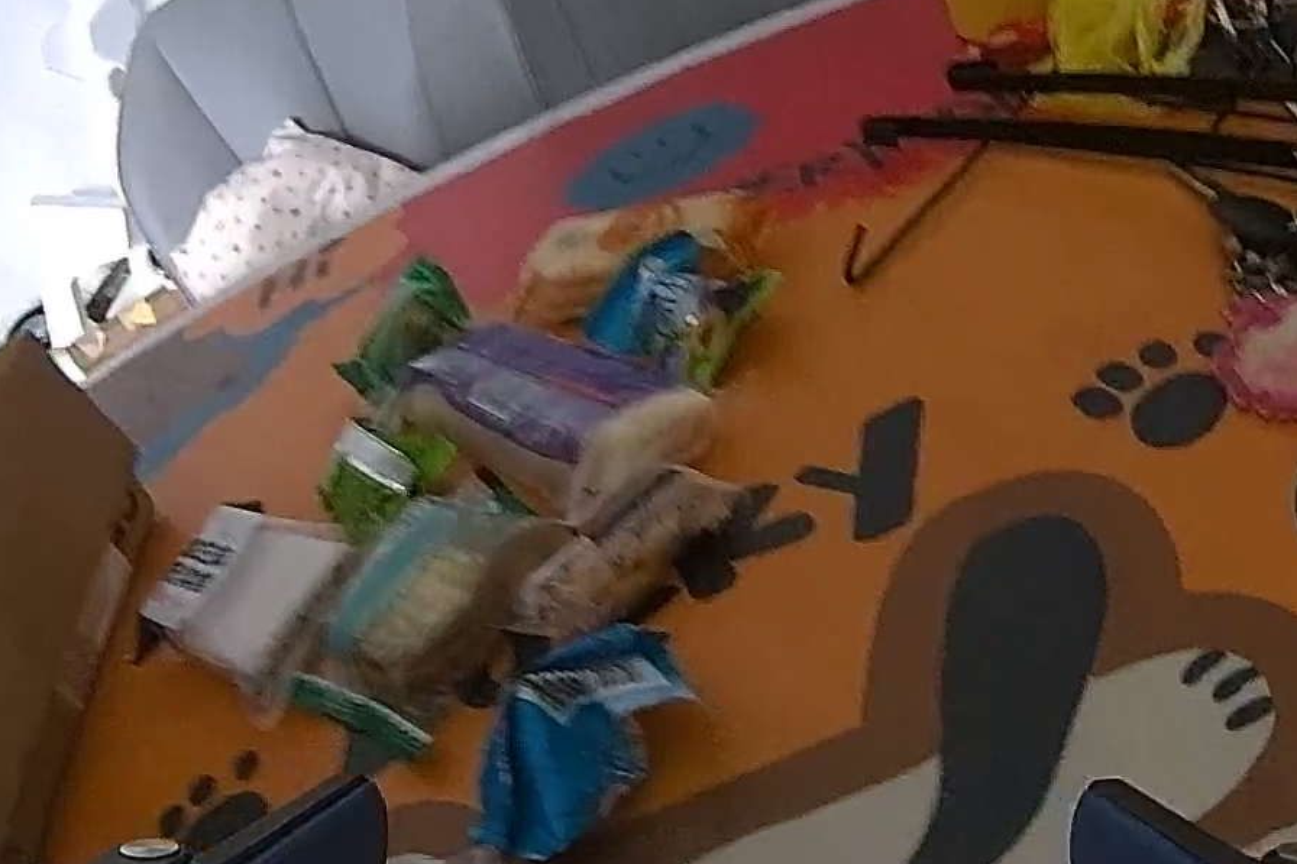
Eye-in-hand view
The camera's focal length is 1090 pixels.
Calling sorted(objects, key=lambda o: o.y) on pixel coordinates with y pointing down, which is last, the blue packet at column 563, row 756 or the green packet at column 419, row 317?
A: the blue packet
B: the green packet
Answer: A
If a ripple spread out evenly in all directions from the camera, which object would it pass second, the green packet at column 419, row 317 or the blue packet at column 563, row 756?
A: the green packet
B: the blue packet
Answer: A
Suppose the arm on whichever side of the frame is closer handles the green packet at column 419, row 317. Is that the right-side arm?
A: yes
B: no
Answer: B
Would rotating the camera to the left push the green packet at column 419, row 317 further from the centre of view?
A: yes
B: no
Answer: B
